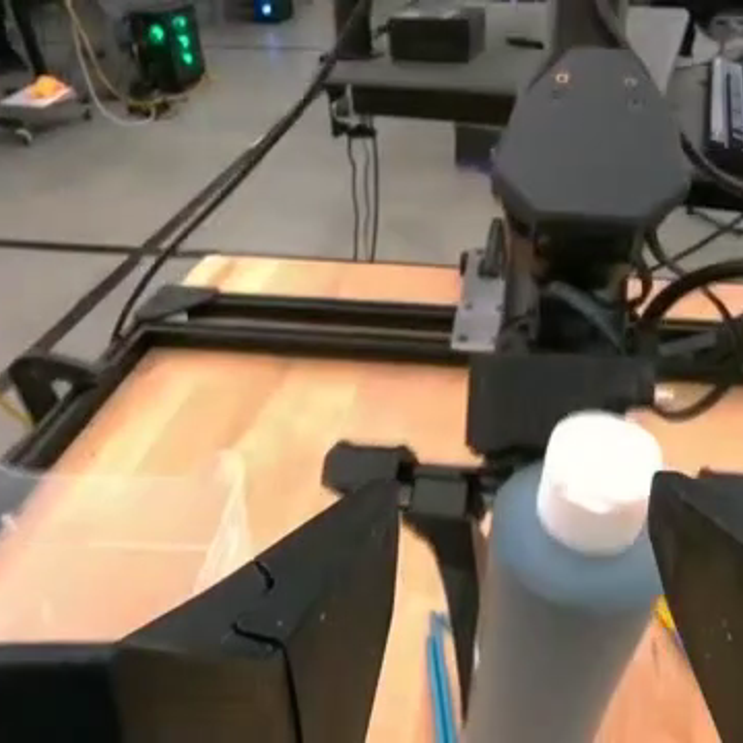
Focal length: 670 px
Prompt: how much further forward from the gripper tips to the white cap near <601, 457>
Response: 4.5cm

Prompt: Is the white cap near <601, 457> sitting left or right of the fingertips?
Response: right

